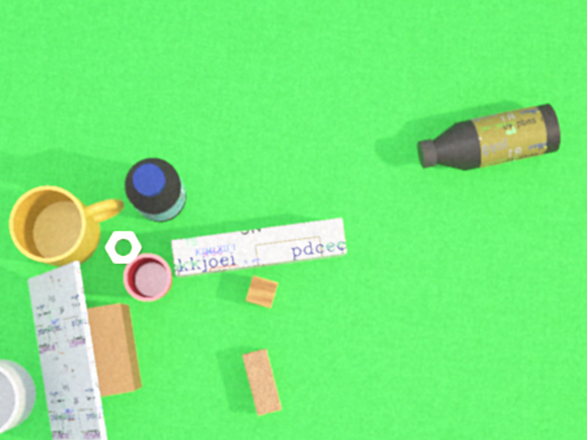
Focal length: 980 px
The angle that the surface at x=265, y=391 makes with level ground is 0°.
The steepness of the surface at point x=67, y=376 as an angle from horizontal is 56°.
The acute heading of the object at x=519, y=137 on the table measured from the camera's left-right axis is 12°.
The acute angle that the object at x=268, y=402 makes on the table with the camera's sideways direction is 75°.
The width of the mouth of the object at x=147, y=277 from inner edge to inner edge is 0.042 m.
